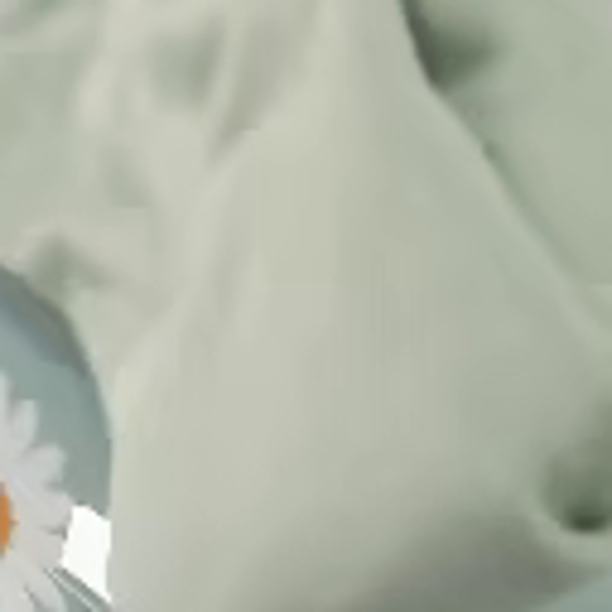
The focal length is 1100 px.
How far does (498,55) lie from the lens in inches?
11.69

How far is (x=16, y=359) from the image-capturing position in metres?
0.44

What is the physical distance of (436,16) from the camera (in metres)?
0.31

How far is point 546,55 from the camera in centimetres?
28.9

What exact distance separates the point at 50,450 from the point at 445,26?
8.70 inches

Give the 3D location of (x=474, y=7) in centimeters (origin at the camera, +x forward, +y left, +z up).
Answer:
(30.0, -4.2, 7.6)

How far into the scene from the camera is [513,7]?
0.966 feet

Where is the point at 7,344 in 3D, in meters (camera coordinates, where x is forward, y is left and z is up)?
(0.440, 0.121, -0.015)

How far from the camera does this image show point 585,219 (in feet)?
0.92

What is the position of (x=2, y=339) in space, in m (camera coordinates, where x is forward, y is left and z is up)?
(0.442, 0.124, -0.013)

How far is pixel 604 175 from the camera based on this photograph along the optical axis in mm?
278

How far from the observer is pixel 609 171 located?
0.912 ft

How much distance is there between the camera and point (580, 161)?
0.28 meters
